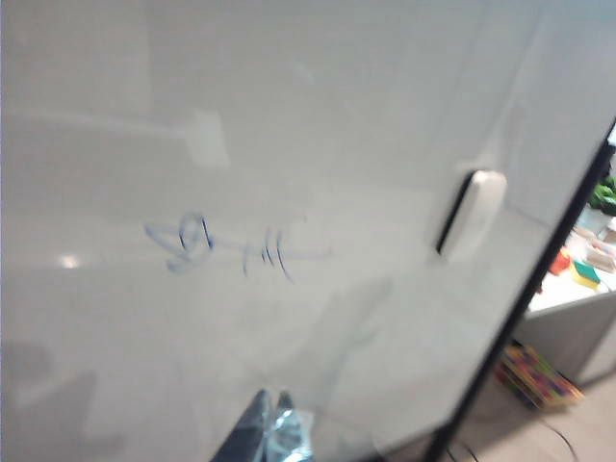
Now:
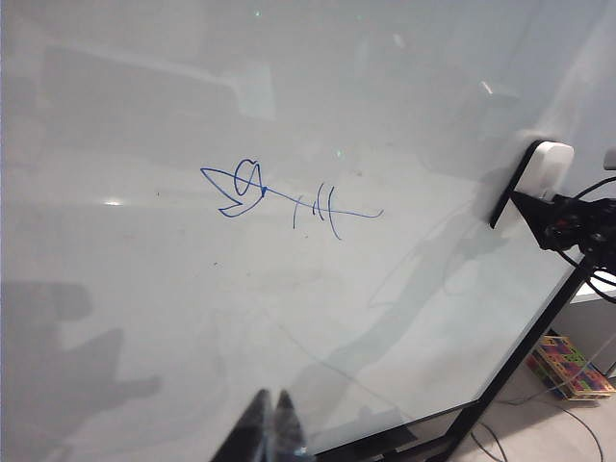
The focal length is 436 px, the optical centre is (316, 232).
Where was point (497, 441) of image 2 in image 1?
[474, 457]
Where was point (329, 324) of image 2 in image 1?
[291, 363]
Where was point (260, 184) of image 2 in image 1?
[206, 236]
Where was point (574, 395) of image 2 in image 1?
[545, 405]
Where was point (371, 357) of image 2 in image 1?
[336, 391]
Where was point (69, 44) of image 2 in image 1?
[5, 123]
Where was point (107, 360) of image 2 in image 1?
[62, 424]
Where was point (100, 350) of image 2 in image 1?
[55, 415]
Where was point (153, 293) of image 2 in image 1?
[105, 351]
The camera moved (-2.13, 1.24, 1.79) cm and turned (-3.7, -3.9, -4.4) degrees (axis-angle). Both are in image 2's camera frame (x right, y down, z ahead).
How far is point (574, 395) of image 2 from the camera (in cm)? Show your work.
Same point in image 1: (545, 405)
Lens distortion: small
Without the rotation = (545, 405) rotated by (3.7, 3.9, 4.4) degrees = (565, 397)
Shift in x = 565 - 574 = -9 px, too small to triangulate
Estimated depth ≈ 161.7 cm
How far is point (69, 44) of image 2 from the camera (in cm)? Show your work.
Same point in image 1: (5, 123)
Lens distortion: small
Without the rotation = (5, 123) rotated by (3.7, 3.9, 4.4) degrees = (52, 76)
Shift in y = 76 - 44 = 32 px
Pixels from centre = 76 - 232 = -156 px
Depth = (focal length · move down - pixels from centre · move ahead) / shift = (436 · 1.24 - (-156) · 1.79) / 32 = (540.64 - (-279.24)) / 32 = 819.88 / 32 = 25.6 cm
